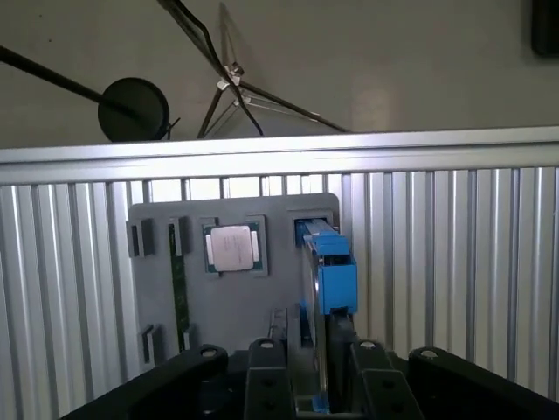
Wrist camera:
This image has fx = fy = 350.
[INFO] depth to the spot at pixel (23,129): 117 centimeters
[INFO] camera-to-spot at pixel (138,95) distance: 108 centimeters
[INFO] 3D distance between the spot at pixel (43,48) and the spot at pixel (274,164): 126 centimeters
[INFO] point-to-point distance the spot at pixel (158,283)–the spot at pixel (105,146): 15 centimeters
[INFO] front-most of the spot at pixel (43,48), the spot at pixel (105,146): the spot at pixel (105,146)
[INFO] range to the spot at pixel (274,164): 34 centimeters
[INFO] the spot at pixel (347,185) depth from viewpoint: 34 centimeters
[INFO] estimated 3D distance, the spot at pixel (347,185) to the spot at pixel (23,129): 129 centimeters
